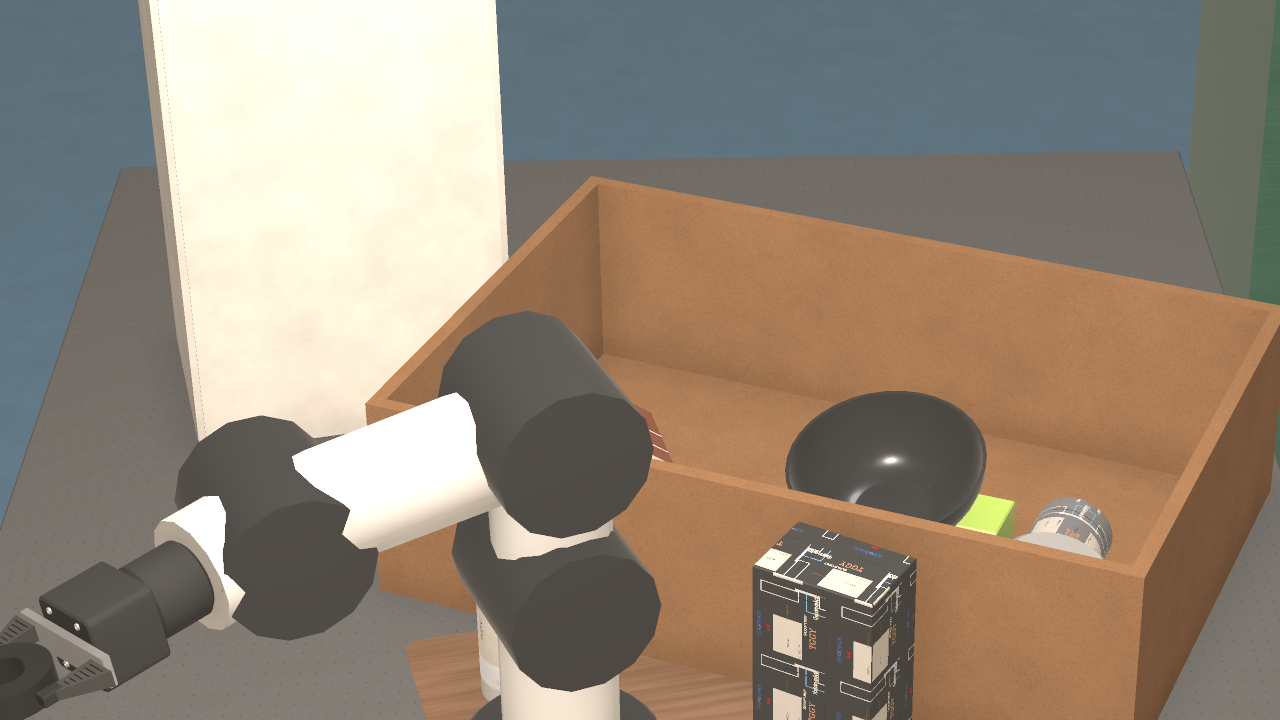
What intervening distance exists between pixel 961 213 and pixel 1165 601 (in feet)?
2.620

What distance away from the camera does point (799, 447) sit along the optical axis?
2380mm

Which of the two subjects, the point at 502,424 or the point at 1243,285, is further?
the point at 1243,285

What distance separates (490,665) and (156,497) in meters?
0.406

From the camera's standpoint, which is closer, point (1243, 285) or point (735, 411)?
point (735, 411)

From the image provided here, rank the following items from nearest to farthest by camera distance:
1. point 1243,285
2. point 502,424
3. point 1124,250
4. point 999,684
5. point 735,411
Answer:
point 502,424
point 999,684
point 735,411
point 1124,250
point 1243,285

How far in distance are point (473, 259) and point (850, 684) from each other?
0.582 m

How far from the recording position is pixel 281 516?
1.987 metres

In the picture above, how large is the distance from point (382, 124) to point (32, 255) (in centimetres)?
218.0

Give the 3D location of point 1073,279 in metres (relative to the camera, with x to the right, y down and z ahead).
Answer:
(0.346, -0.064, 2.433)

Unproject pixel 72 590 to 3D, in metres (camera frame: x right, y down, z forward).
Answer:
(-0.368, 0.149, 1.979)

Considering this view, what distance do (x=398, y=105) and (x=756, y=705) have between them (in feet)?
1.926

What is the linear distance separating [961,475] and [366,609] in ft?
1.550

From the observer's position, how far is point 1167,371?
2.437 metres

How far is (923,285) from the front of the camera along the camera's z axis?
249.5 centimetres

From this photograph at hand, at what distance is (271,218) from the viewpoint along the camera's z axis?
2.452 m

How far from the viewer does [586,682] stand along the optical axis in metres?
2.059

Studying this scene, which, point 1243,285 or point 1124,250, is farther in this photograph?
point 1243,285

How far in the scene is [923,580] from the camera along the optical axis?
214.5cm

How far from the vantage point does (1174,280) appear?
276.3 centimetres

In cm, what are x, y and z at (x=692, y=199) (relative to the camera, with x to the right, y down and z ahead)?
(4.4, -13.4, 255.4)

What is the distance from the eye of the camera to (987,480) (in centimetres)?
248.0

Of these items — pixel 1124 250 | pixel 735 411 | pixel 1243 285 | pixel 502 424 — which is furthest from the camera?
pixel 1243 285
